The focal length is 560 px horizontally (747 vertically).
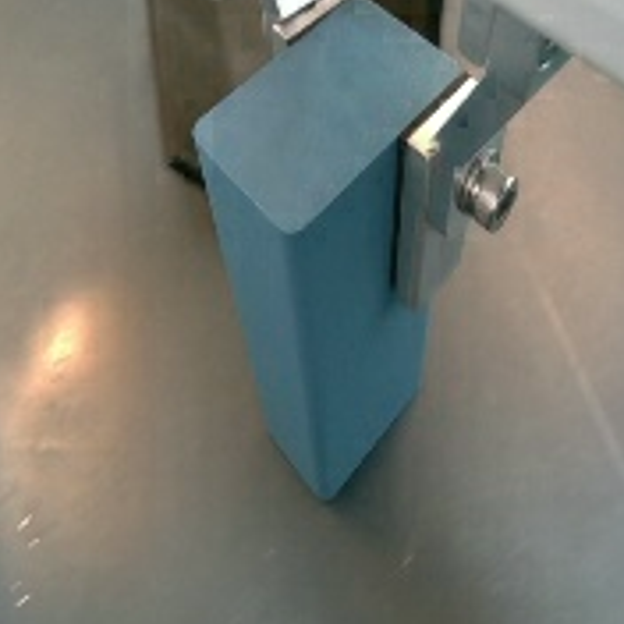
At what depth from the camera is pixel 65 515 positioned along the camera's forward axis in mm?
187

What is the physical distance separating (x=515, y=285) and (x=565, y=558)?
0.263 feet

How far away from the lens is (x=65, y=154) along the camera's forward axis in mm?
265

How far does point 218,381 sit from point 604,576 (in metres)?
0.137

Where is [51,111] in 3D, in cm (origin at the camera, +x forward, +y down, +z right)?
(28.0, -7.4, -12.8)

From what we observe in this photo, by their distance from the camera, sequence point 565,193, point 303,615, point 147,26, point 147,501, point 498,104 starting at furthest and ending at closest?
point 147,26
point 565,193
point 147,501
point 303,615
point 498,104

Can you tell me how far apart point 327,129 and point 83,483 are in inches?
5.13

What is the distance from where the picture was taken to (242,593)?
17.1cm

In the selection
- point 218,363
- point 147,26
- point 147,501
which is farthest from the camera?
point 147,26

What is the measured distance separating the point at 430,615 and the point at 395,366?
58mm

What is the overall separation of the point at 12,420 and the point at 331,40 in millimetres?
155

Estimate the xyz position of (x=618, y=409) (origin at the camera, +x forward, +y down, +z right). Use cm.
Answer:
(18.6, 2.6, 10.7)

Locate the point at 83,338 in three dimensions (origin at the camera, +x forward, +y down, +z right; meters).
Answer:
(0.219, 0.008, -0.088)

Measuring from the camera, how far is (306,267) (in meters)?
0.119

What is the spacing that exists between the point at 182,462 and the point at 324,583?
5.8 cm

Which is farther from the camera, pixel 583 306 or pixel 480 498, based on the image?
pixel 583 306

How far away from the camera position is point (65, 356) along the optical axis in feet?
0.708

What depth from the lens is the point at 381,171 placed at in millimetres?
121

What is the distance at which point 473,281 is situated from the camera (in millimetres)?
214

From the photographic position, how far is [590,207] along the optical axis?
0.226m

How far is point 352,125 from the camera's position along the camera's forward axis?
0.400 feet

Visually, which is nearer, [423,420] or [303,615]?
[303,615]

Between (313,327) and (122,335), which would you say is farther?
(122,335)
